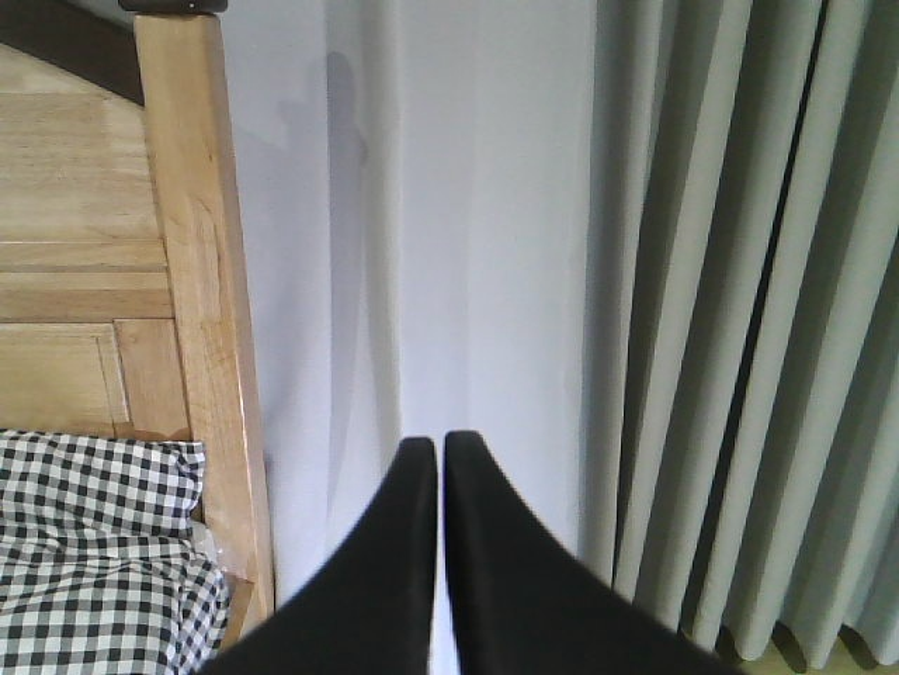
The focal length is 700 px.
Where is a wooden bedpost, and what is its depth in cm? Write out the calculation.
Position in the image: (211, 310)
Edge pixels: (176, 329), (248, 321)
Size in pixels = sqrt((248 - 176)^2 + (329 - 321)^2) = 72 px
Real size: about 7.3 cm
Depth = focal length * real size / size in pixels = 700 * 7.3 / 72 = 71.0 cm
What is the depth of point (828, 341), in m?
0.964
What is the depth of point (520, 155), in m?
0.786
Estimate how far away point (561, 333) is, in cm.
83.8
